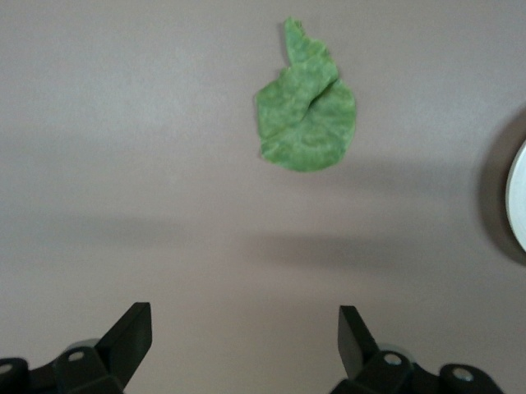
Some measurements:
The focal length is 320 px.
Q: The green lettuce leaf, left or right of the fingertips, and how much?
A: right by 52 millimeters
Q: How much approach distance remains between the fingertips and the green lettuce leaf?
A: 164 millimeters
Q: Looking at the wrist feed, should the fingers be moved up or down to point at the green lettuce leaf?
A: up
